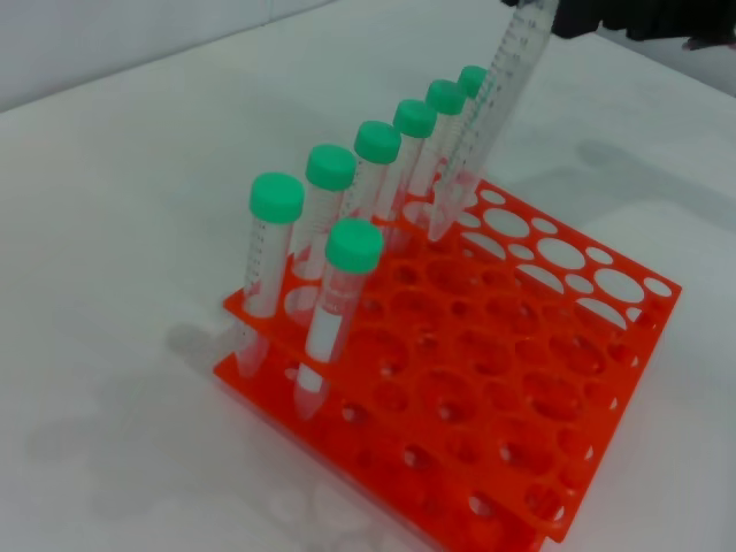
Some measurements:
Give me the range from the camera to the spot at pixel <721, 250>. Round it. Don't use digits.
Fifty-five centimetres
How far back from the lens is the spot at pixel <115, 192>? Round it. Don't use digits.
Forty-two centimetres
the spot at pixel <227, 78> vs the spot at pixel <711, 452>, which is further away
The spot at pixel <227, 78>
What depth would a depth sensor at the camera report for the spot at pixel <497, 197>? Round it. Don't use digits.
Forty-four centimetres
